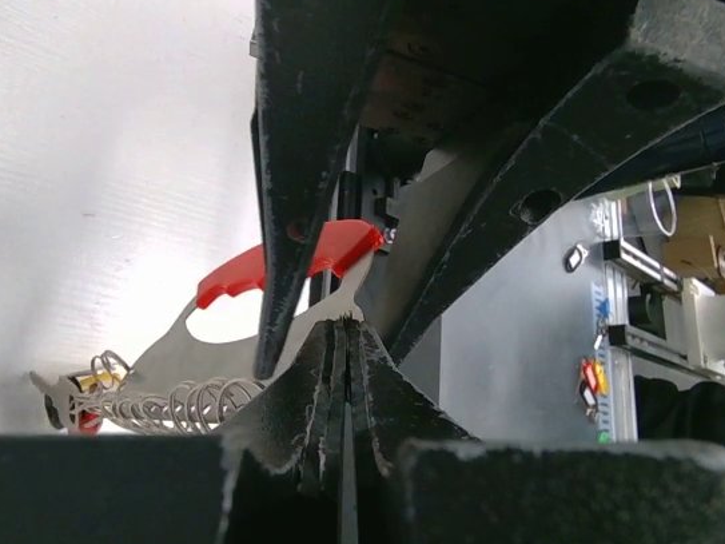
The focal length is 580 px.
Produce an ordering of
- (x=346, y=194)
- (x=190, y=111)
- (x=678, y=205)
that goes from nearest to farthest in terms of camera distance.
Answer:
(x=190, y=111), (x=346, y=194), (x=678, y=205)

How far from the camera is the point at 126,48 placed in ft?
1.200

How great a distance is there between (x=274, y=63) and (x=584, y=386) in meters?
0.716

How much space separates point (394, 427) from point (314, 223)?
0.186 feet

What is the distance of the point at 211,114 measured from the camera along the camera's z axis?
0.404 meters

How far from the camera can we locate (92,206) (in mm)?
336

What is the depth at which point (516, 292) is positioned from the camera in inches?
25.69

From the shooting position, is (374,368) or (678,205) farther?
(678,205)

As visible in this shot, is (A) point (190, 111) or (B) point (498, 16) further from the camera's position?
(A) point (190, 111)

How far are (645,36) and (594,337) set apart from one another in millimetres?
747

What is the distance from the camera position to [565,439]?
0.675m

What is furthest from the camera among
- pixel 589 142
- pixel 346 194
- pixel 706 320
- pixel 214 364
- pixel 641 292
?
pixel 706 320

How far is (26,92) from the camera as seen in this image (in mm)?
319

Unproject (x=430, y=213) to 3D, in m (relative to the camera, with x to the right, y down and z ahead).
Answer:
(0.017, -0.014, 0.143)

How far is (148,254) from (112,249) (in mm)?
23

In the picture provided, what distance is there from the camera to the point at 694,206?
3153mm

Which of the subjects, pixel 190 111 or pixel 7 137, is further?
pixel 190 111

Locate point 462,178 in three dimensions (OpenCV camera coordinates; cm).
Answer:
(2.2, -2.1, 12.8)

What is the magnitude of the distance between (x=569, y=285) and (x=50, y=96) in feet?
2.042

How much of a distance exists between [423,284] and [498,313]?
0.503m

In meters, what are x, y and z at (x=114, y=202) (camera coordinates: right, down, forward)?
(-0.150, -0.042, 0.345)

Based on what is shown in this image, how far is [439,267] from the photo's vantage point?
13.2 centimetres

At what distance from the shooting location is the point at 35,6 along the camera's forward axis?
33.0 cm
